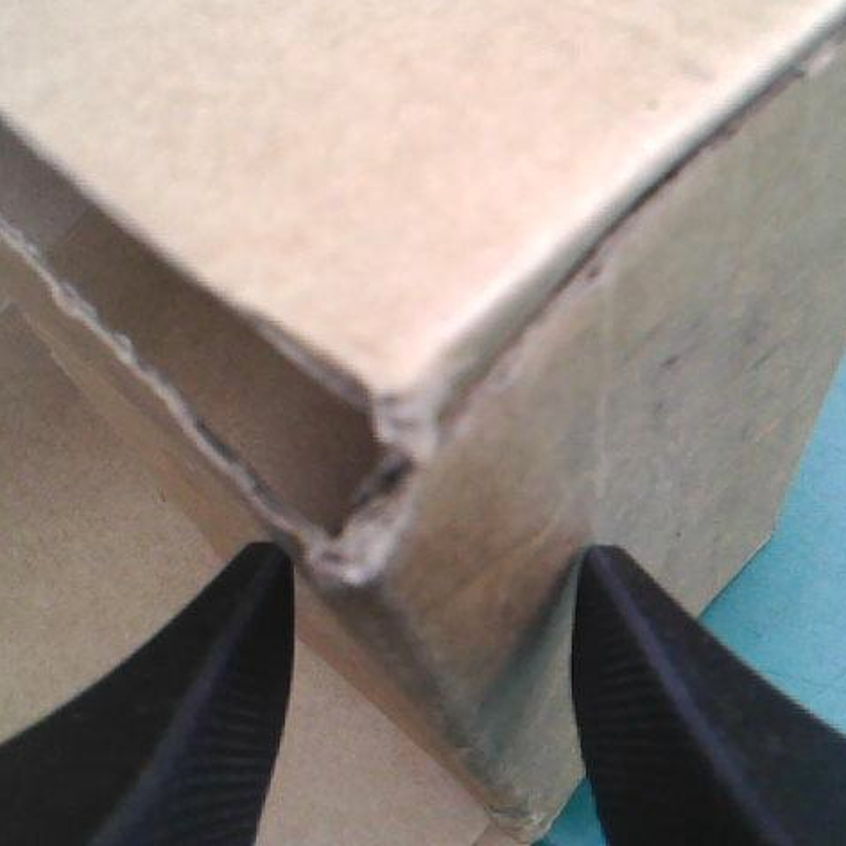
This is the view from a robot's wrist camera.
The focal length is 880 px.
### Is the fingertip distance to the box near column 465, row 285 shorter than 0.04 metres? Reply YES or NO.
NO.

